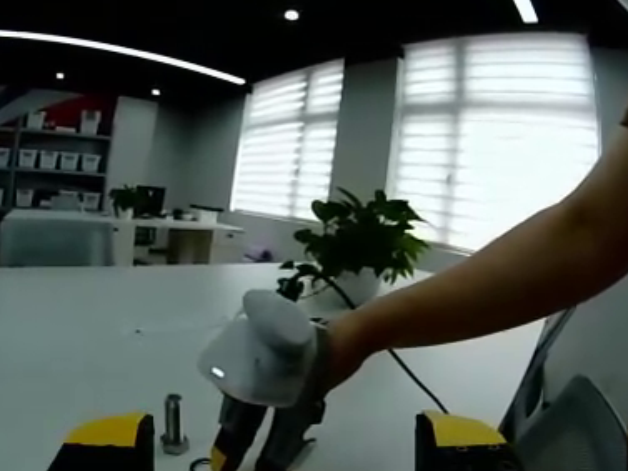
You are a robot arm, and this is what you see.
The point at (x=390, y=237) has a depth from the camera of 1.06 metres.
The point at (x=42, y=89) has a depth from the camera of 3.41 metres.
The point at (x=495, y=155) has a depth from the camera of 2.34 metres.
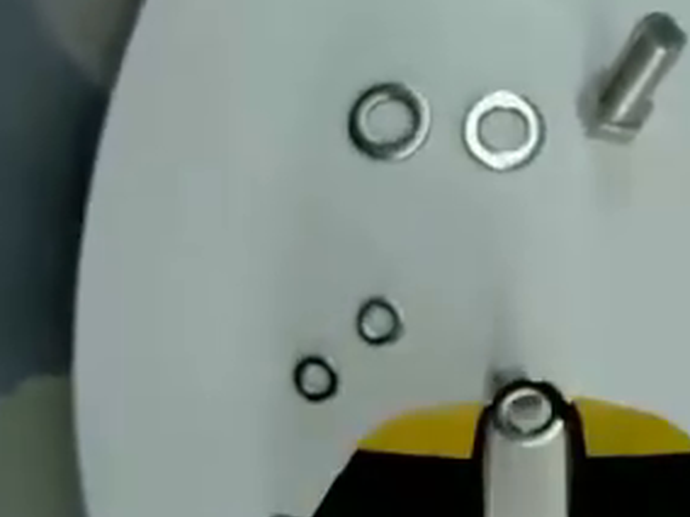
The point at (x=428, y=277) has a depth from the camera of 0.20 metres.
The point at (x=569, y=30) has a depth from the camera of 0.21 metres.
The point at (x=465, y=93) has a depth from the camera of 0.21 metres.
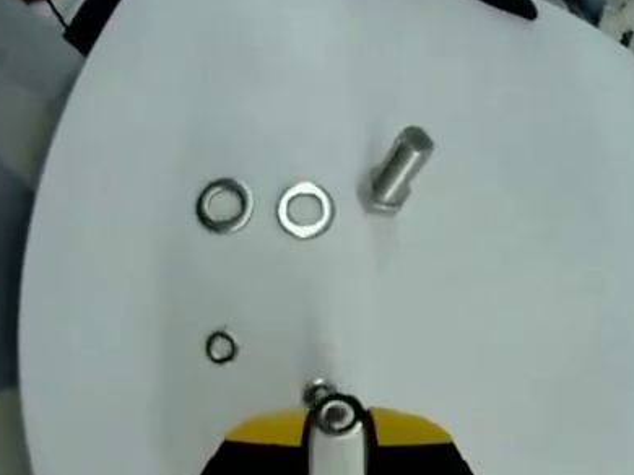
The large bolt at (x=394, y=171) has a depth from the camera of 0.18 metres.
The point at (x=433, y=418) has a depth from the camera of 0.18 metres.
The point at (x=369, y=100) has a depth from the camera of 0.25 metres.
